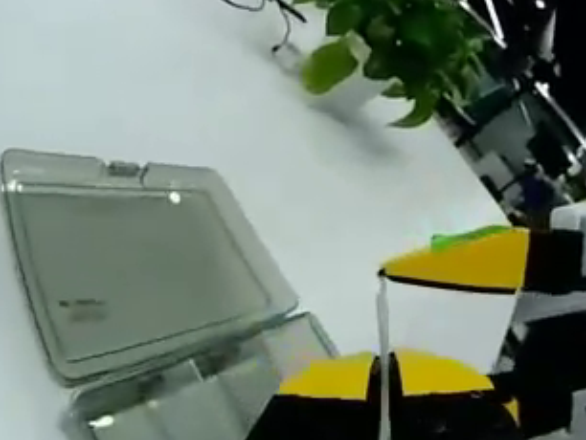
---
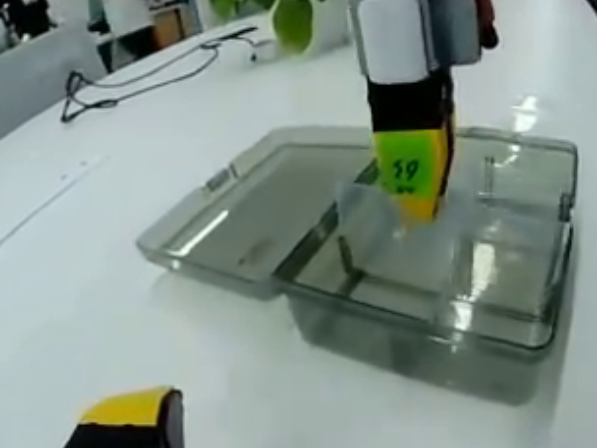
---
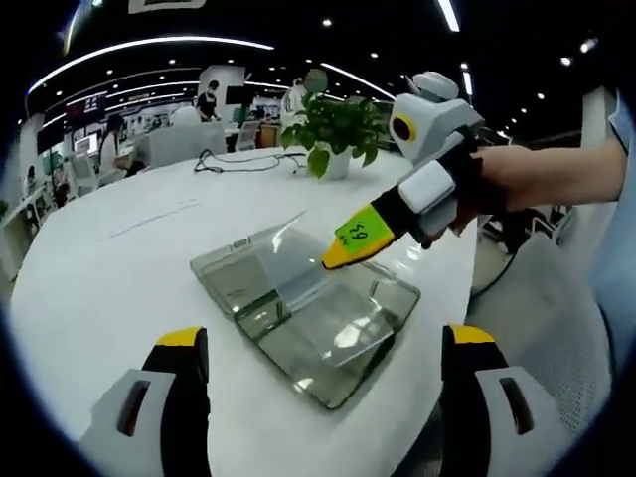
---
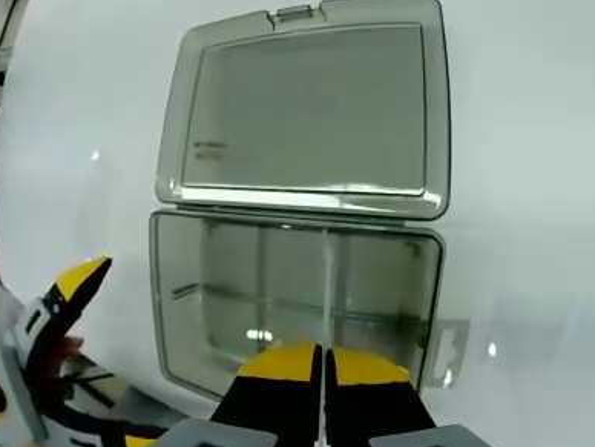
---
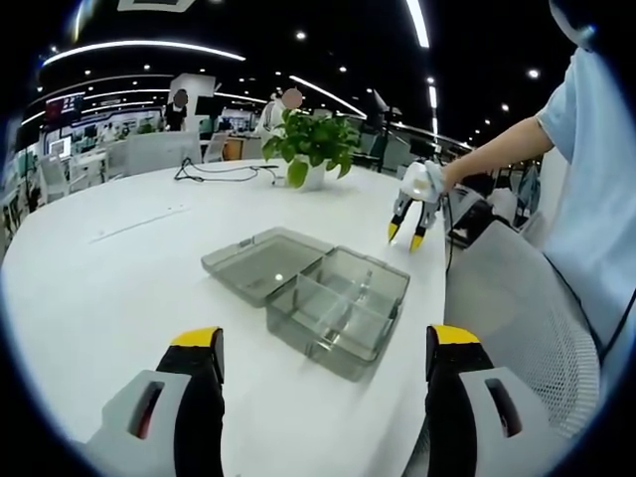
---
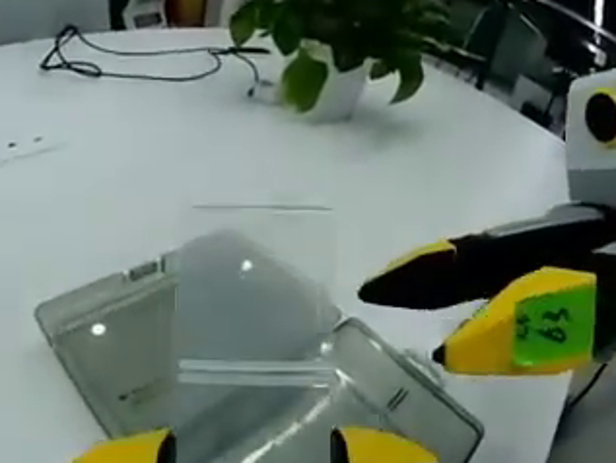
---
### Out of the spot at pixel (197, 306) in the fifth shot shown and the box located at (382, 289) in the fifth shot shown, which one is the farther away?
The box located at (382, 289) in the fifth shot shown

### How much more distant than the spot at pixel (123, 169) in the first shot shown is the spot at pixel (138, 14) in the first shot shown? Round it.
16 cm

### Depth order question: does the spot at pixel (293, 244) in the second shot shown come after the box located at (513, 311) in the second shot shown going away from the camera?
Yes

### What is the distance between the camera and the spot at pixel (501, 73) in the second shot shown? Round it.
46 cm

